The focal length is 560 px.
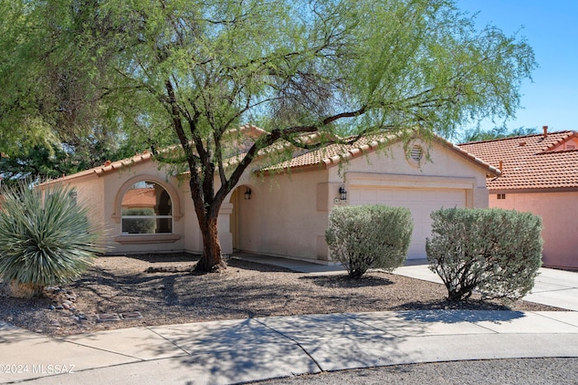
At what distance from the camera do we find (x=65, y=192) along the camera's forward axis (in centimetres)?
946

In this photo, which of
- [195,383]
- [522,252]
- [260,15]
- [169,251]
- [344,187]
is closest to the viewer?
[195,383]

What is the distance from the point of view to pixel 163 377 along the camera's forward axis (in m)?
5.49

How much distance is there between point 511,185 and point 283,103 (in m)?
11.0

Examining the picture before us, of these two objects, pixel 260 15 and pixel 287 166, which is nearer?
pixel 260 15

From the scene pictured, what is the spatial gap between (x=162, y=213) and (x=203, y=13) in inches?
395

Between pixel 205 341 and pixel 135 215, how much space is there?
1296 cm

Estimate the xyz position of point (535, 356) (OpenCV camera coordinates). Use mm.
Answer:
(2954, 1964, 6739)

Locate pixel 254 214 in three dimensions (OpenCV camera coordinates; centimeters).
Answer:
(-116, 75, 1883)

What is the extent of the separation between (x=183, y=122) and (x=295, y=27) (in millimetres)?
3452

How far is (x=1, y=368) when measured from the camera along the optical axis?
5557 millimetres

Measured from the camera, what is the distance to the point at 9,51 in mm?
10899

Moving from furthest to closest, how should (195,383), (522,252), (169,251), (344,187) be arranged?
(169,251) > (344,187) > (522,252) > (195,383)

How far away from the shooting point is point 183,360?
5.99m

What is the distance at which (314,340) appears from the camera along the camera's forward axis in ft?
22.8

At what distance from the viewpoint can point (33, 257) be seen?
28.1ft

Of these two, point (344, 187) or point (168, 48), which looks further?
point (344, 187)

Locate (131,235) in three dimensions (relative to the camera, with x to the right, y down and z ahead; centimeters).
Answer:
(-526, 144, 1869)

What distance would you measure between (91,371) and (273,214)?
12243 mm

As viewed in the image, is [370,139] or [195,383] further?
[370,139]

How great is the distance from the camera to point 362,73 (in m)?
10.3

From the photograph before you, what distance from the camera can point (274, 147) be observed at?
13608mm

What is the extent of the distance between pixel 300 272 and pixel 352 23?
6.02m
